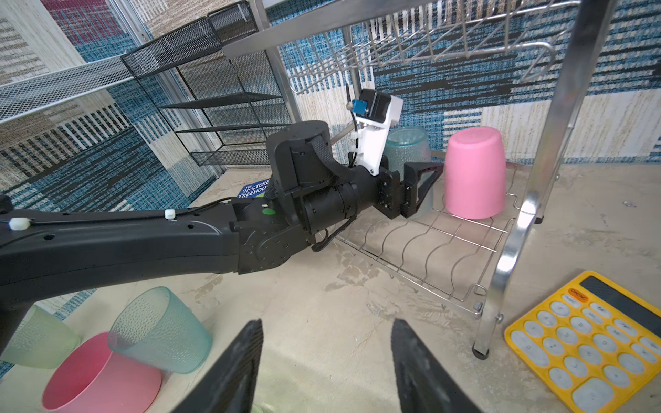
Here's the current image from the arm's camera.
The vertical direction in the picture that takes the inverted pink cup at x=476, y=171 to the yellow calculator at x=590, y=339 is down.
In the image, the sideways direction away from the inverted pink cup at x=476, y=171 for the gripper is left.
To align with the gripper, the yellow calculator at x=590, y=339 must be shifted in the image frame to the left.
